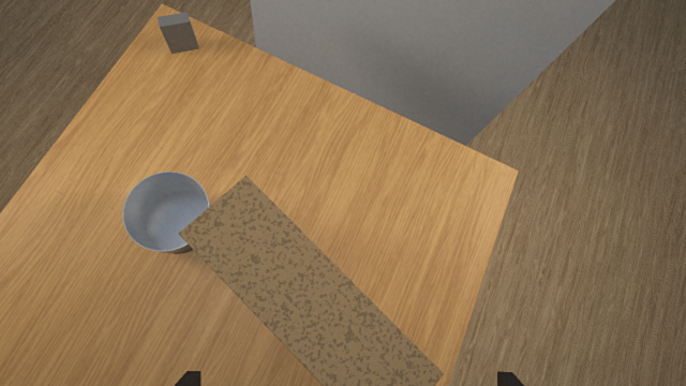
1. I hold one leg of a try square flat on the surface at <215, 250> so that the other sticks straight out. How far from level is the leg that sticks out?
90°
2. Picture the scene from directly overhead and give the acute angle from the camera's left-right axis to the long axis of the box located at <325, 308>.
44°
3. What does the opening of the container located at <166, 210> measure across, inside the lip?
8.9 centimeters
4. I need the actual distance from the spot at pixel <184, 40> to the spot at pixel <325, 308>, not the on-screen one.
41.7 centimeters
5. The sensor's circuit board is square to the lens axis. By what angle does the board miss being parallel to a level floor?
18°
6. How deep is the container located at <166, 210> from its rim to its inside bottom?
5.6 centimeters
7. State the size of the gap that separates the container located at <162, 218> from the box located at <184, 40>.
19.7 centimeters
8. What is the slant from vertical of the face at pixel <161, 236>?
90°
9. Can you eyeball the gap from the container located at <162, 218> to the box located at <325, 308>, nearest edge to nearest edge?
1.2 centimeters
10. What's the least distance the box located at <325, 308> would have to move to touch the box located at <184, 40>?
25.5 centimeters
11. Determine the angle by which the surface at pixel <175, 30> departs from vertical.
1°
